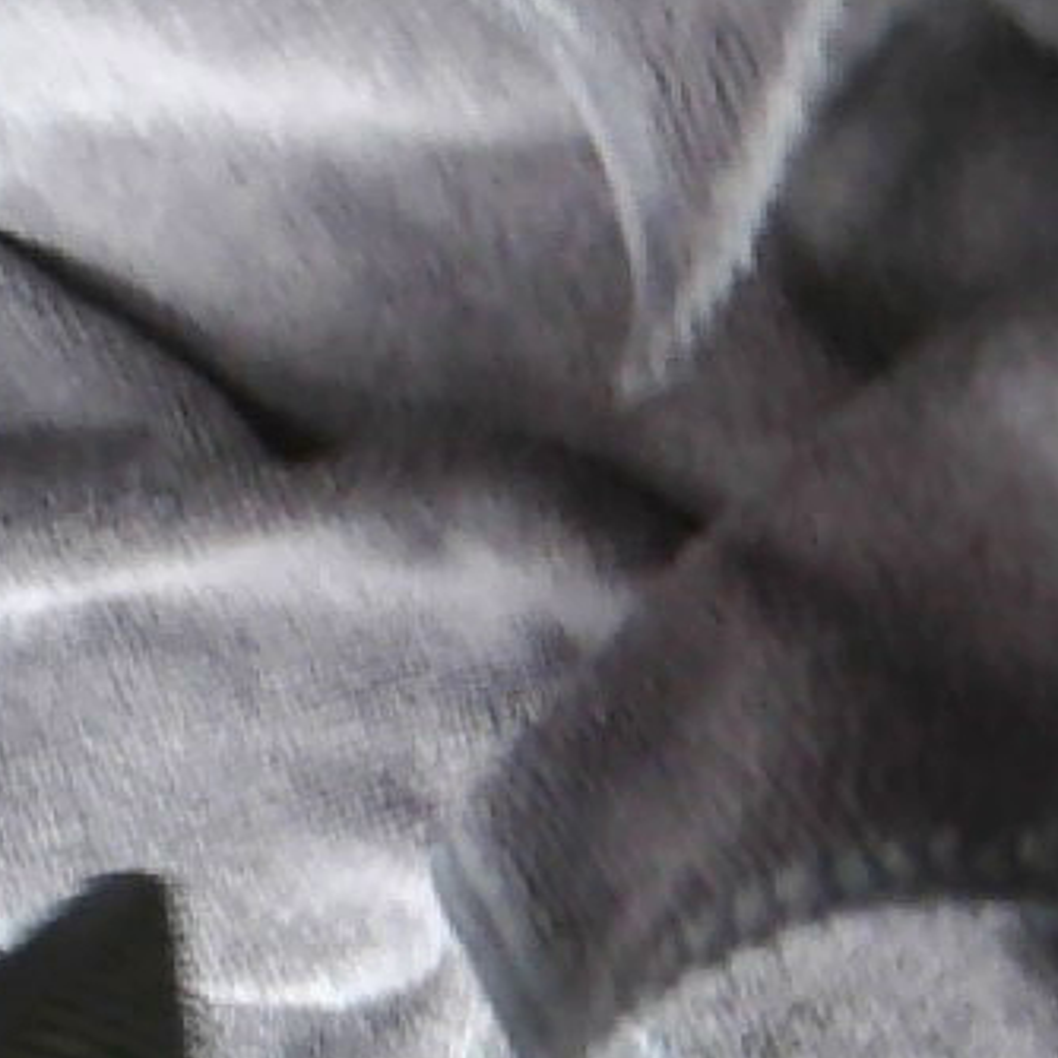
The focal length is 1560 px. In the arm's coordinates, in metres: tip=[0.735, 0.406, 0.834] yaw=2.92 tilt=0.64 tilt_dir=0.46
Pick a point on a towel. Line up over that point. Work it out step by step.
Towel: pixel (698, 464)
Going straight down, the gripper lands at: (658, 982)
Error right in the picture ≈ -0.020 m (as if seen from straight overhead; perspective puts the point's pixel right of the landing spot)
Error up in the picture ≈ 0.015 m
Picture right, in the arm's axes = (cos(yaw), sin(yaw)) = (cos(2.92), sin(2.92)) = (-0.976, 0.220)
Picture up, in the arm's axes = (-sin(yaw), cos(yaw)) = (-0.220, -0.976)
Move = error right · picture right + error up · picture up = -0.020 · (-0.976, 0.220) + 0.015 · (-0.220, -0.976) = (0.016, -0.019) m
Target = tip + move = (0.735, 0.406) + (0.016, -0.019) = (0.751, 0.387) m
Distance to move = √(0.016² + (-0.019)²) = 0.025 m
Lined up before moving (within 0.02 m)? 0.025 ≥ 0.02, so no
